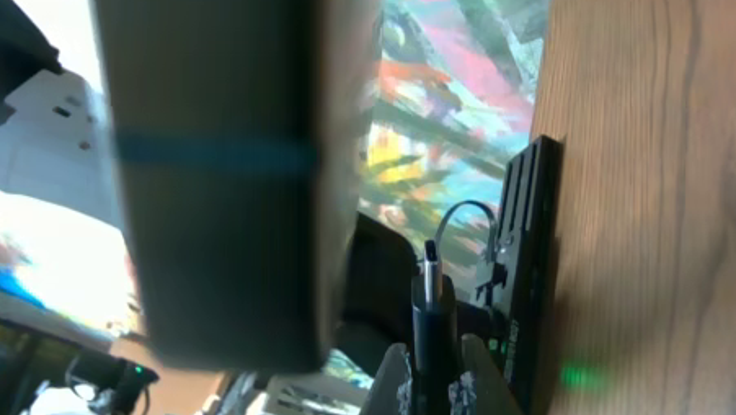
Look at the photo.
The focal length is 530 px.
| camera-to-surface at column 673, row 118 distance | 0.335 metres |
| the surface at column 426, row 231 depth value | 1.505 metres |
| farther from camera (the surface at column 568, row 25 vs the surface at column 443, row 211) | the surface at column 443, row 211 |
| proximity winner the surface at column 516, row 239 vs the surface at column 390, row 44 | the surface at column 516, row 239 |
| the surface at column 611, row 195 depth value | 0.369 metres |
